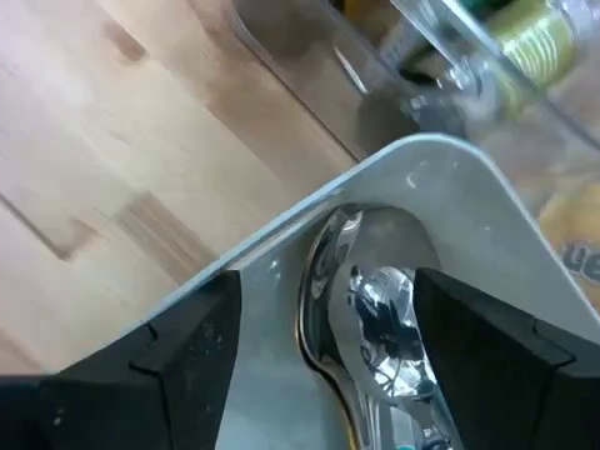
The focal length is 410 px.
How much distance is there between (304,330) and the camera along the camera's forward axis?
0.134m

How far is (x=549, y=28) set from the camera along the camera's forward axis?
16.2 centimetres

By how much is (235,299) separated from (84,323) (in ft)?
0.314

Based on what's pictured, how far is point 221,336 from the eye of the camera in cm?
8.6

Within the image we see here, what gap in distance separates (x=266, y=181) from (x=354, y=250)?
0.067 m

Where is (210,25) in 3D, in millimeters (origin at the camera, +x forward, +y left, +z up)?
(189, 42, 93)

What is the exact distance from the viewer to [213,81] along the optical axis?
0.185m

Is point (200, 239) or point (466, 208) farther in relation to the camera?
point (200, 239)

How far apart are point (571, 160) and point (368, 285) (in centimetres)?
13.3

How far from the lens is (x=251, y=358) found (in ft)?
0.535

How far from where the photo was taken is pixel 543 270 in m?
0.120

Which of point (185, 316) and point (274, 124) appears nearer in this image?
point (185, 316)

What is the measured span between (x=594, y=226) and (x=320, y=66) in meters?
0.136

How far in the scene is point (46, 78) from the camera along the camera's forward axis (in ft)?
0.560

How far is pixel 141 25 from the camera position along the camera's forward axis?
0.598 ft

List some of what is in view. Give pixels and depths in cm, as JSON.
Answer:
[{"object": "grey tub", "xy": [425, 149], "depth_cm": 11.2}]

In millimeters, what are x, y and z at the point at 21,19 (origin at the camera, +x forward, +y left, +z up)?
(172, 119, 88)

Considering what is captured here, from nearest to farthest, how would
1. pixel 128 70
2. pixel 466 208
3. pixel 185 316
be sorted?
pixel 185 316 → pixel 466 208 → pixel 128 70
